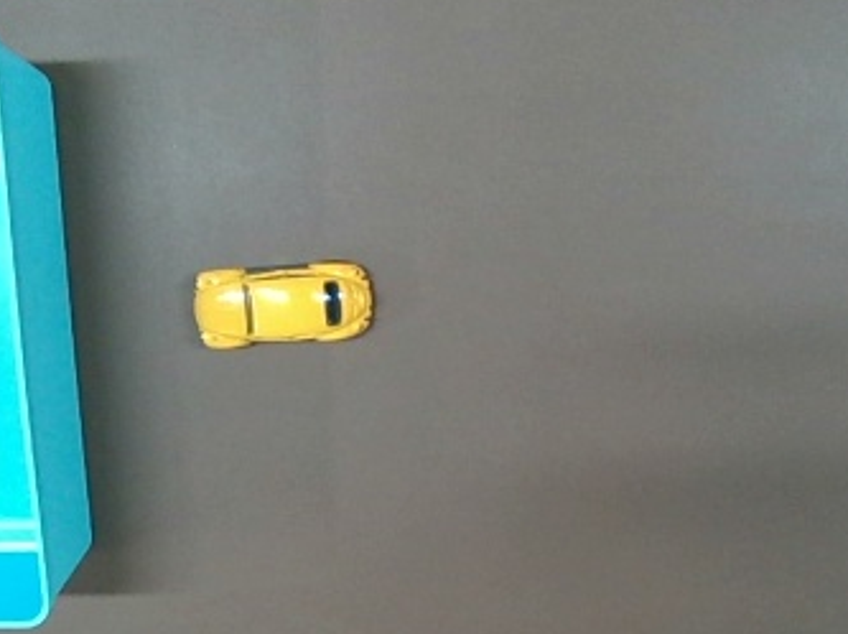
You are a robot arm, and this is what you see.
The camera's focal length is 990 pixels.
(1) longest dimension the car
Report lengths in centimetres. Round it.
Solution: around 11 cm
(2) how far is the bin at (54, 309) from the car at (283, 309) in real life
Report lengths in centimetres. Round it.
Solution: around 14 cm
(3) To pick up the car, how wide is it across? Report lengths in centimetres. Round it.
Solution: around 4 cm
